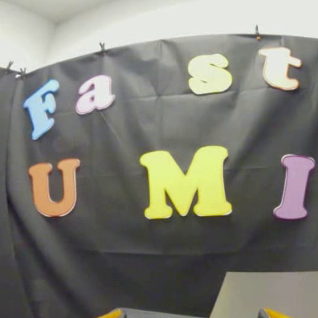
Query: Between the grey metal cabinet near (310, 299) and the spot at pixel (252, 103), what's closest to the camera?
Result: The grey metal cabinet near (310, 299).
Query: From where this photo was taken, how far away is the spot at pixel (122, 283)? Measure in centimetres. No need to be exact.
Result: 106 cm.
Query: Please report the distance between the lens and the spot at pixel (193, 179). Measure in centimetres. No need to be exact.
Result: 104 cm.
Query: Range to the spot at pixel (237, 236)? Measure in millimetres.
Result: 945 mm.
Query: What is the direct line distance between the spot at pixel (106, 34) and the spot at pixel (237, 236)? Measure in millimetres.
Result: 1524 mm.
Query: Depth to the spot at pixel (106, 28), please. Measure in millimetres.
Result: 1469 mm.
